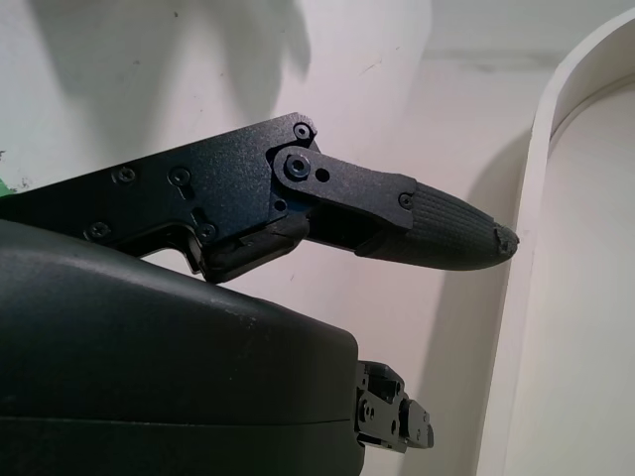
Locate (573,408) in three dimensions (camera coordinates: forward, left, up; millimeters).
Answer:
(676, -434, -296)

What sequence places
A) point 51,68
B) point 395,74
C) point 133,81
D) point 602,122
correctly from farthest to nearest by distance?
point 602,122 → point 395,74 → point 133,81 → point 51,68

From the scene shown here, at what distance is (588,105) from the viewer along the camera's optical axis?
0.953 m

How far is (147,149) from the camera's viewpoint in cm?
25.8

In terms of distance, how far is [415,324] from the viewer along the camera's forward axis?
830 millimetres

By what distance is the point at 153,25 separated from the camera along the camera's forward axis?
0.243 metres

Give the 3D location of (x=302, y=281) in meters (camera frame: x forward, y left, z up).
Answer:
(0.538, 0.033, -0.058)

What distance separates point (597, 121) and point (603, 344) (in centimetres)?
54.4

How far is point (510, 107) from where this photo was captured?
1.127 metres

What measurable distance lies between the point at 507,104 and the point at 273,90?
0.984 meters

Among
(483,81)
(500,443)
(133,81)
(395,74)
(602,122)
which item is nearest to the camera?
(133,81)

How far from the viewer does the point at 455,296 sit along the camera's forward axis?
831 millimetres

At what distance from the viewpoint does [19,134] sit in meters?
0.187

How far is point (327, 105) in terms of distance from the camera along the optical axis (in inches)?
19.78

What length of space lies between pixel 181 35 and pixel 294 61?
0.162 m

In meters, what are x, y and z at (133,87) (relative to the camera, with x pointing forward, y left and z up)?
(0.239, 0.119, 0.094)

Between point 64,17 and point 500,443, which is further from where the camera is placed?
point 500,443

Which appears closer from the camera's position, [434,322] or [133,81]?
[133,81]

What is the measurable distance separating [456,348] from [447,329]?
4.1cm

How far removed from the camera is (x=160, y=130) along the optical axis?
265mm

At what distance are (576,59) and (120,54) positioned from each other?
35.69 inches

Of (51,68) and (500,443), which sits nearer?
(51,68)

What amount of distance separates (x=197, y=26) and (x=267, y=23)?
9.3 centimetres
